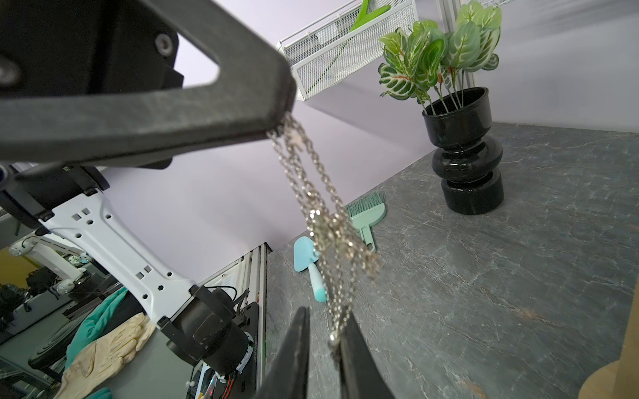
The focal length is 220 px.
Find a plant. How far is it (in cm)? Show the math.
Position in the image: (431, 59)
Edge pixels: (382, 85), (497, 42)
Span in the image = sqrt((497 - 382)**2 + (85 - 42)**2) = 123 px
True span ~ 17.7 cm
Depth = focal length * true span / span in the image = 220 * 17.7 / 123 = 31.7 cm
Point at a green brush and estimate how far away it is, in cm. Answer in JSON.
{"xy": [367, 211], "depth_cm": 53.7}
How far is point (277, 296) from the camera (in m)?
0.47
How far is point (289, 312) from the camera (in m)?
0.42
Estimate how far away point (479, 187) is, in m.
0.37
